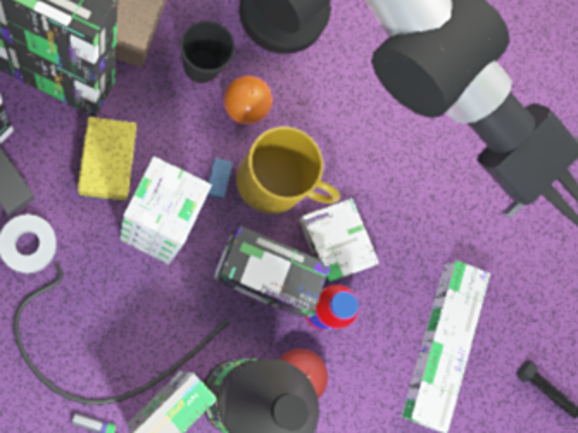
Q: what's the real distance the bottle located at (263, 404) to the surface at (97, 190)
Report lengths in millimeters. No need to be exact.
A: 373 mm
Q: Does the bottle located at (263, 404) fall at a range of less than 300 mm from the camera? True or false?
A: false
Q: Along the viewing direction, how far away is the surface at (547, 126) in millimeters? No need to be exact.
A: 927 mm
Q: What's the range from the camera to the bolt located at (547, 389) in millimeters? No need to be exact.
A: 1134 mm
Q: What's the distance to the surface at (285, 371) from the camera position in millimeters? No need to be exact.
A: 834 mm
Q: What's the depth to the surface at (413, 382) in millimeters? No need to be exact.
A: 1111 mm
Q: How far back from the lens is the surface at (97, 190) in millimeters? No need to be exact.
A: 1036 mm
